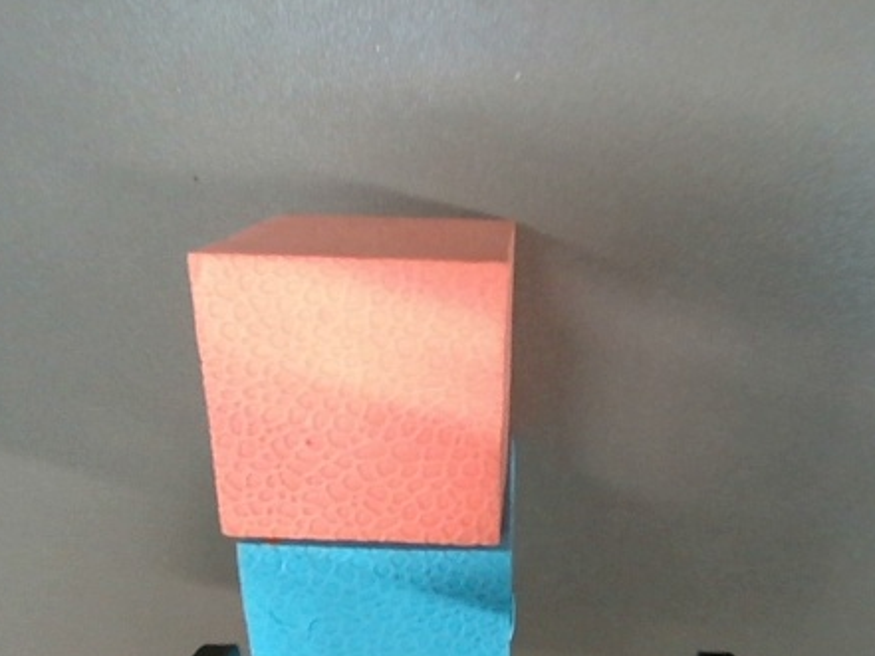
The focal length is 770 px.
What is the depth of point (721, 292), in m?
0.20
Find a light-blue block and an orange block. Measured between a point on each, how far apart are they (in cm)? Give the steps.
Light-blue block: at (381, 641), depth ≈ 17.0 cm
Orange block: at (356, 333), depth ≈ 14.5 cm
Gap in the image plane ≈ 6.6 cm
Depth gap = 17.0 - 14.5 = 2.5 cm
Distance = √(gap in the image plane² + depth gap²) = √(6.6² + 2.5²) = 7.1 cm
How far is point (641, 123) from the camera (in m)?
0.19
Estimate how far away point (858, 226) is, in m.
0.20
